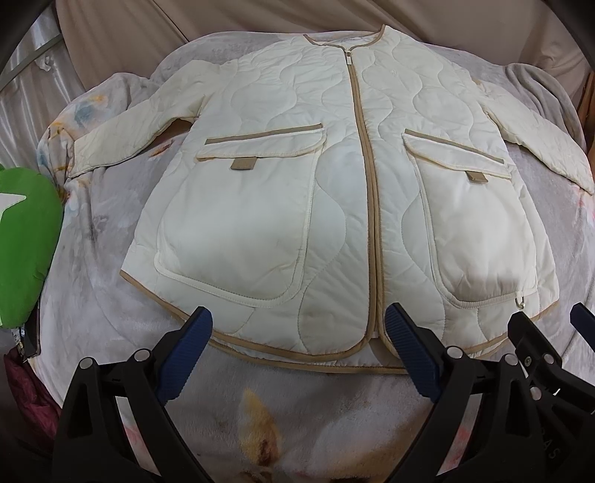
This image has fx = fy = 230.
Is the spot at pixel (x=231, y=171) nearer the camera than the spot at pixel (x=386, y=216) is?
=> No.
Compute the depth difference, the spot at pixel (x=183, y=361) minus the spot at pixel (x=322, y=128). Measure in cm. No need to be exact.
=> -18
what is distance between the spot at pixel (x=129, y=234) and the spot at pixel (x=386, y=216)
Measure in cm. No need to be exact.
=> 32
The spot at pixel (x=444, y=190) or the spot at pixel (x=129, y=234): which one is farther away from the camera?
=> spot at pixel (x=129, y=234)
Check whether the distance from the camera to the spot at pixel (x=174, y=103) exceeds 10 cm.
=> Yes.
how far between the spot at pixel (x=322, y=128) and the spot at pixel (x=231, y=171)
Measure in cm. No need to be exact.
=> 12
